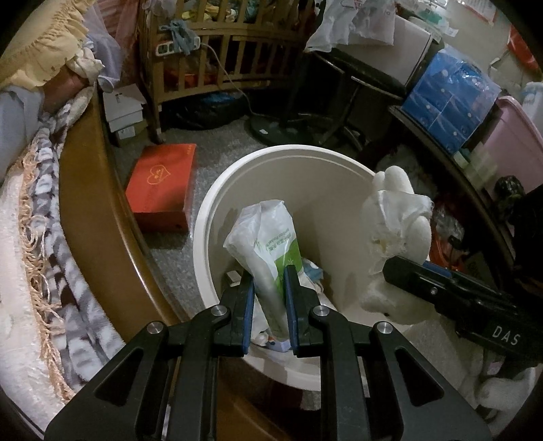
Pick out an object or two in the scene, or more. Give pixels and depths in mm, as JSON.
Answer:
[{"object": "slatted wooden crib", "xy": [224, 50], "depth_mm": 644}, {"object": "round cream bin", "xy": [204, 217], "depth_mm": 167}, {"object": "crinkly white-and-green plastic wrapper", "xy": [268, 244], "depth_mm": 113}]

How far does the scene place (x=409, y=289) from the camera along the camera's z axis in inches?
4.15

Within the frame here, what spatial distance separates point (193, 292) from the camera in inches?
22.22

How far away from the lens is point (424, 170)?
25.63 inches

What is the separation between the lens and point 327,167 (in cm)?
26.9

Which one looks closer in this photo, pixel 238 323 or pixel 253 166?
pixel 238 323

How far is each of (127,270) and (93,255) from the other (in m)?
0.038

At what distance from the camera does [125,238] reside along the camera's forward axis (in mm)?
145

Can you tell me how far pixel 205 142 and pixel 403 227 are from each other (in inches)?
37.25

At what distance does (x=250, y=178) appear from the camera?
227 mm

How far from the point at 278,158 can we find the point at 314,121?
1.047 meters

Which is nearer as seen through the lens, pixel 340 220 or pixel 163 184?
pixel 340 220

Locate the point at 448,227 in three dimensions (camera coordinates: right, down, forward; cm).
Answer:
(77.4, 2.7, 65.3)

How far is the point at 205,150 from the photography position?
0.869 meters

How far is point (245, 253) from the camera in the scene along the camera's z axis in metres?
0.097

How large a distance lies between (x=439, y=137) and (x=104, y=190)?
35.50 inches

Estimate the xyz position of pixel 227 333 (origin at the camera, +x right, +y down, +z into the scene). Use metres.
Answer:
(-0.015, 0.042, 0.070)

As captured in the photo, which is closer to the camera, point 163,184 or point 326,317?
point 326,317
